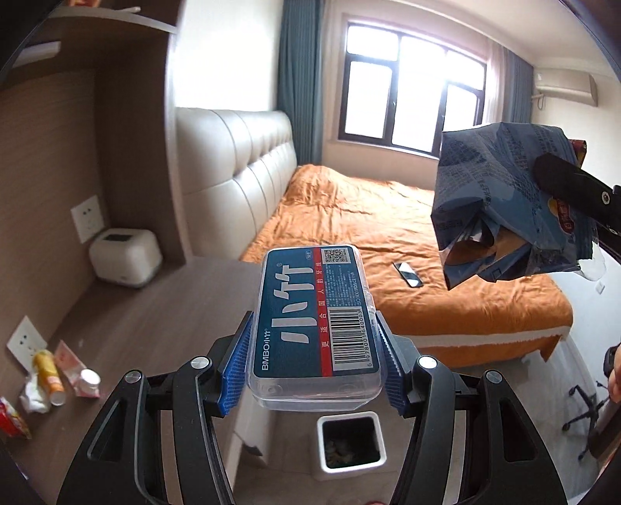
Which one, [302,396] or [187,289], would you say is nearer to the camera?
[302,396]

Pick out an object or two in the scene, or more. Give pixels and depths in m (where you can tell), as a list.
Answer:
- white square trash bin (351, 466)
- yellow bottle (49, 375)
- wooden desk (155, 311): 0.359 m
- pink pack (72, 361)
- crumpled tissue (33, 394)
- white appliance (126, 256): 0.355 m

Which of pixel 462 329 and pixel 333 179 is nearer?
pixel 462 329

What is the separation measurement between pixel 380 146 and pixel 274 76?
4.070 feet

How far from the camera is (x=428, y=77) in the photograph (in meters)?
1.70

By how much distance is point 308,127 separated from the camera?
200.3 centimetres

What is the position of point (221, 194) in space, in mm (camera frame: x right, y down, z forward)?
(-289, -212, 709)

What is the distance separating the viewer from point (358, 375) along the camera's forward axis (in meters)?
0.08

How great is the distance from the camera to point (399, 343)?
0.285ft

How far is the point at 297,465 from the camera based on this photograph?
2.319 ft

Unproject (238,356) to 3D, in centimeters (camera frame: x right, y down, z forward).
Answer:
(-2.8, 3.7, 8.6)

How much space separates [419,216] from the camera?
59.60 inches

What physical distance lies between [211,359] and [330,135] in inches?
96.75

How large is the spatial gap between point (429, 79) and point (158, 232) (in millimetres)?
2710

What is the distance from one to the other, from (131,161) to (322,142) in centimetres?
213.4

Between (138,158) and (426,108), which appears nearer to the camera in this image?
(138,158)

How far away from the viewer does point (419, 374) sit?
6.8 cm

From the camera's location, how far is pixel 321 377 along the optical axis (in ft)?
0.27
